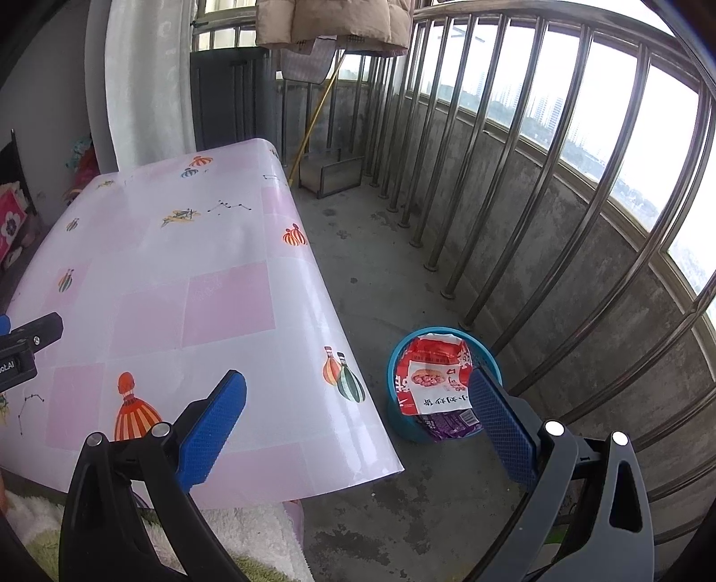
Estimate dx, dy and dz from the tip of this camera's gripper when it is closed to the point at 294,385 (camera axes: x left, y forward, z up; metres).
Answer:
(0.047, 0.071, -0.033)

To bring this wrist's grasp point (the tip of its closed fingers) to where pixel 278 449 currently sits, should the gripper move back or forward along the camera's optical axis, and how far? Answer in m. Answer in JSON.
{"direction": "forward", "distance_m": 0.036}

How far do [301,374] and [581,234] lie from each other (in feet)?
1.86

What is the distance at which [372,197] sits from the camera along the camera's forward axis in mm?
1396

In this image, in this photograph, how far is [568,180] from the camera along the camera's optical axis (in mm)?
497

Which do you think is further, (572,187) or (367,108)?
(367,108)

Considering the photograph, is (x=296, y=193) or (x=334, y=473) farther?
(x=296, y=193)

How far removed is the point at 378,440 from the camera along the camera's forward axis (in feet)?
0.62

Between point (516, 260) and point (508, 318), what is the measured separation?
0.645ft

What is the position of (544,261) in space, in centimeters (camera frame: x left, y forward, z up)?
(-53.5, 64.0, 9.7)

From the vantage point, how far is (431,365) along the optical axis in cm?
53.2

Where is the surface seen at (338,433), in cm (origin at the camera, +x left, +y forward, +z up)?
(1.1, 18.0, -9.9)

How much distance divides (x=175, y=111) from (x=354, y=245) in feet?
2.99

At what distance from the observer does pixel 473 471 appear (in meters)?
0.54

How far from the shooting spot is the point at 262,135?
959mm

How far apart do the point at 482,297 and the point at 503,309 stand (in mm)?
142

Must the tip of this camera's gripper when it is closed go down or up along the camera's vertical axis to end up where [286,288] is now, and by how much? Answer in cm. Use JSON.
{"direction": "up", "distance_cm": 4.3}

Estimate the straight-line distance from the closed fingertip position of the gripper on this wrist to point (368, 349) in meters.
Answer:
0.66

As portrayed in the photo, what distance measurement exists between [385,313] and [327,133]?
1.30 meters

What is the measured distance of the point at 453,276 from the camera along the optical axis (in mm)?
891

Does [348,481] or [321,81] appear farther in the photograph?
[321,81]

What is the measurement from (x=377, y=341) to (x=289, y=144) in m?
1.40

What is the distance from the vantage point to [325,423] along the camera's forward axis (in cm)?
18.3

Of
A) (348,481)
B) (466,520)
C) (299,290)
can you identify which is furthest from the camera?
(466,520)

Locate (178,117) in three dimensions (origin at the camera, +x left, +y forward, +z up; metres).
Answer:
(0.661, 0.714, 0.667)

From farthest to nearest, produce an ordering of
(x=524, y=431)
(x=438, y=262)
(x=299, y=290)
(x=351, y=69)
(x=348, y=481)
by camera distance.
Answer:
(x=351, y=69) → (x=438, y=262) → (x=299, y=290) → (x=348, y=481) → (x=524, y=431)

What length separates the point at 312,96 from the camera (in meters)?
1.32
